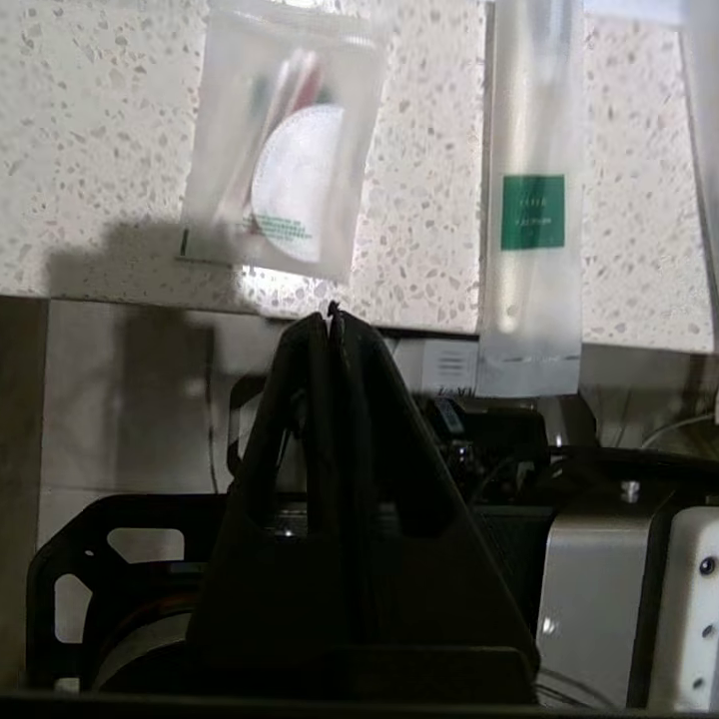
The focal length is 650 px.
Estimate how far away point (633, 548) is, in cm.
30.6
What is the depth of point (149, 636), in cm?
25.9
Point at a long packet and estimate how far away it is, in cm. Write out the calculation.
Location: (529, 291)
Opposite edges: (487, 196), (580, 200)
Apparent span = √((580 - 487)² + (200 - 196)²) = 93 px
Actual span ≈ 3.7 cm
Distance = focal length · actual span / apparent span = 650 · 3.7 / 93 = 25.9 cm
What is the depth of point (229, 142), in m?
0.25
